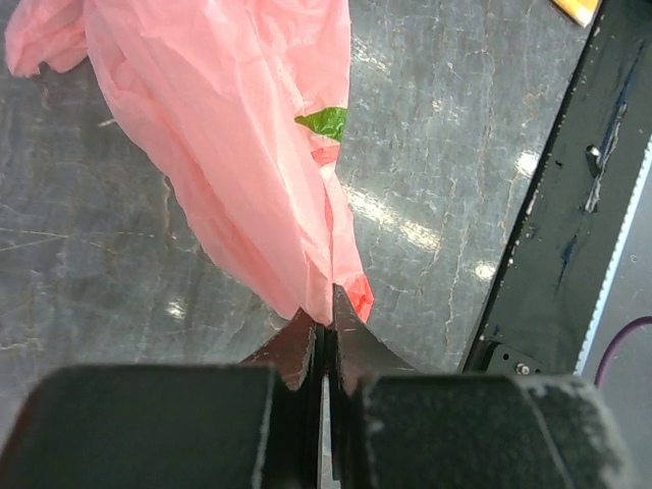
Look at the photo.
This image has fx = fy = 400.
How much more distant from the viewpoint is pixel (121, 292) than pixel (208, 400)?
(A) 23 cm (B) 38 cm
(A)
I'd like the distance from the camera to pixel (368, 214).
(A) 112 cm (B) 32 cm (C) 49 cm (D) 74 cm
(B)
Compute the depth of pixel (10, 316) in camera coordinates.
(A) 15 cm (B) 6 cm (C) 25 cm (D) 10 cm
(C)
Looking at this photo, what's the depth of pixel (8, 118)?
(A) 53 cm (B) 25 cm
(B)
What's the camera depth reading for pixel (18, 229)?
(A) 44 cm (B) 25 cm (C) 14 cm
(B)
What's the camera depth reading for pixel (392, 336)?
(A) 33 cm (B) 62 cm (C) 17 cm (D) 9 cm
(A)
